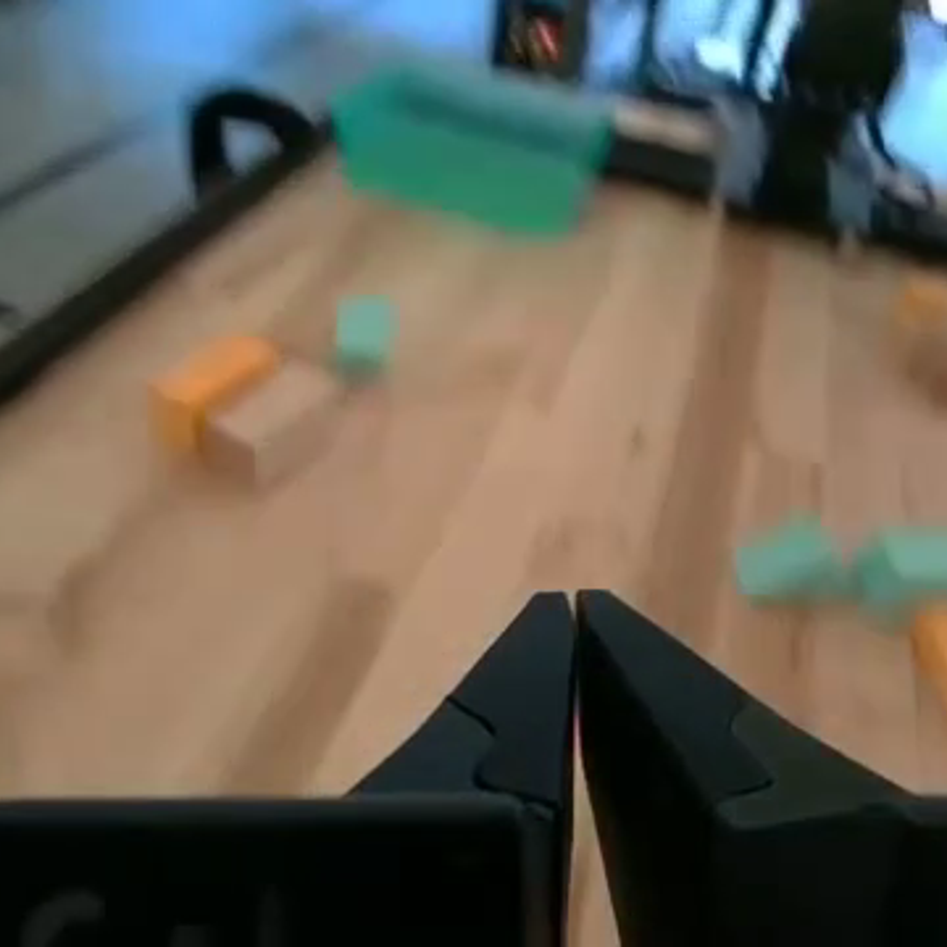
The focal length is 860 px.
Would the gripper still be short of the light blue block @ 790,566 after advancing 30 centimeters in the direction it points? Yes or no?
no

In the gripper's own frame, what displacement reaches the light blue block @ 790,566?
right by 12.4 centimeters, then down by 11.2 centimeters, then forward by 25.3 centimeters

